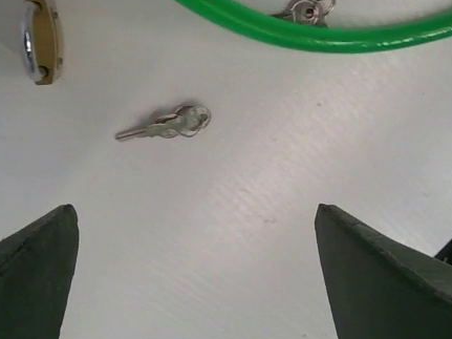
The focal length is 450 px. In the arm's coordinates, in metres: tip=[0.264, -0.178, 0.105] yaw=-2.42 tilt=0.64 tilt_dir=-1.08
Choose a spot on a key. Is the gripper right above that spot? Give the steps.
Key: pixel (181, 123)
Spot straight below the gripper: (167, 147)
Offset right in the image ≈ 0.008 m
Offset up in the image ≈ 0.013 m
Image right, in the arm's axes = (cos(yaw), sin(yaw)) = (cos(-2.42), sin(-2.42)) = (-0.751, -0.661)
Image up, in the arm's axes = (-sin(yaw), cos(yaw)) = (0.661, -0.751)
Move = offset right × image right + offset up × image up = 0.008 × (-0.751, -0.661) + 0.013 × (0.661, -0.751) = (0.003, -0.015) m
Goal = tip + move = (0.264, -0.178) + (0.003, -0.015) = (0.267, -0.193) m
Distance to move = √(0.003² + (-0.015)²) = 0.015 m
Lined up (within 0.02 m)? 0.015 < 0.02, so yes
